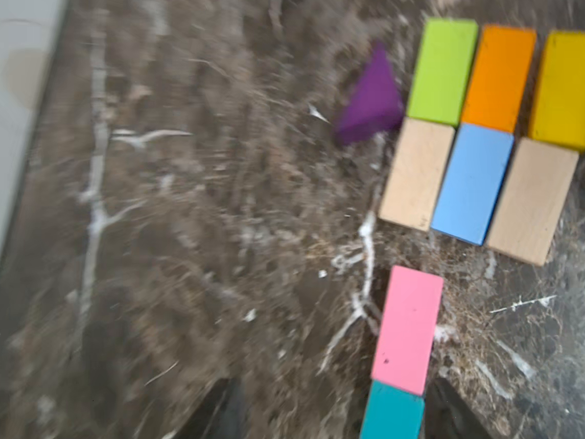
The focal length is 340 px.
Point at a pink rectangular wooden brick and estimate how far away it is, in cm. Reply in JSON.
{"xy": [410, 329], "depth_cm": 19.1}
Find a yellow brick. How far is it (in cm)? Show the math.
Location: (568, 89)
Endpoints: (558, 146), (578, 31)
Span in pixels = √((578 − 558)² + (146 − 31)²) = 117 px
True span ≈ 6.3 cm
Depth = focal length × true span / span in pixels = 340 × 6.3 / 117 = 18.3 cm
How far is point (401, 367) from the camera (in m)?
0.189
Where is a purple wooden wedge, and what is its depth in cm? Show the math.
Location: (368, 99)
Endpoints: (353, 89), (403, 116)
Span in pixels = √((403 − 353)² + (116 − 89)²) = 57 px
True span ≈ 3.3 cm
Depth = focal length × true span / span in pixels = 340 × 3.3 / 57 = 19.7 cm
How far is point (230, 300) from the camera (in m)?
0.236
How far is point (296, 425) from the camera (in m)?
0.213
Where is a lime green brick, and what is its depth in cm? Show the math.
Location: (442, 71)
Endpoints: (432, 121), (453, 19)
Span in pixels = √((453 − 432)² + (121 − 19)²) = 104 px
True span ≈ 6.2 cm
Depth = focal length × true span / span in pixels = 340 × 6.2 / 104 = 20.3 cm
